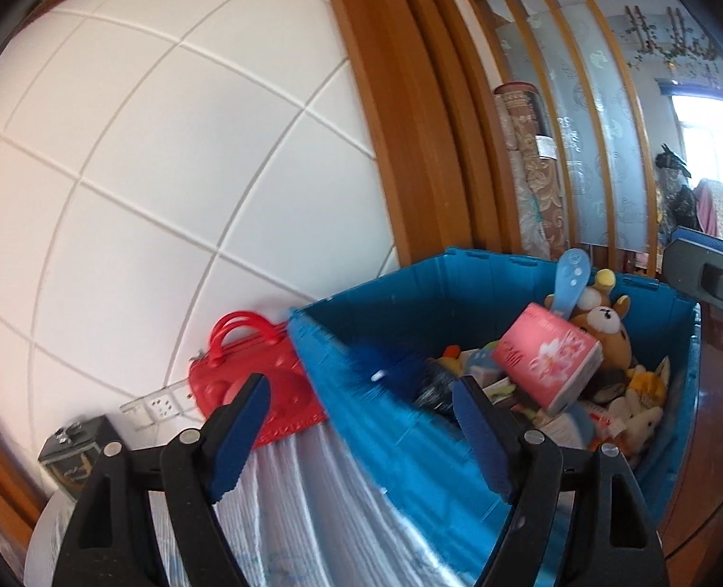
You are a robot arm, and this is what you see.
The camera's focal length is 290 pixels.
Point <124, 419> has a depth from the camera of 0.503 meters.
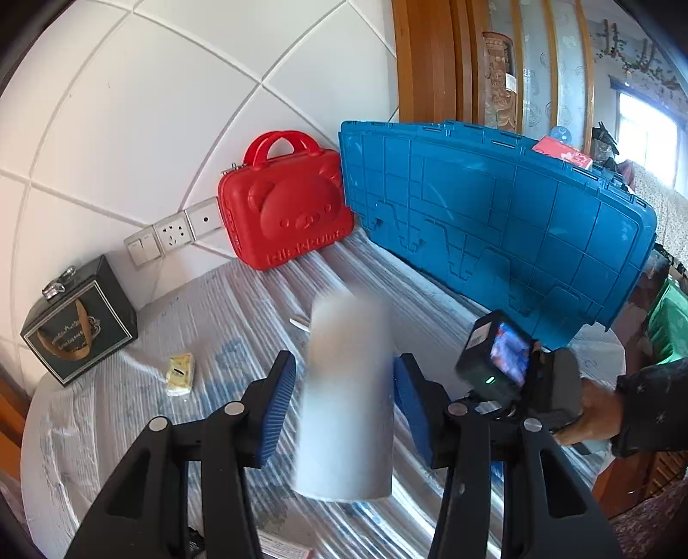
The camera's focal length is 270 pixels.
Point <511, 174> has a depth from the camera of 0.254 meters.
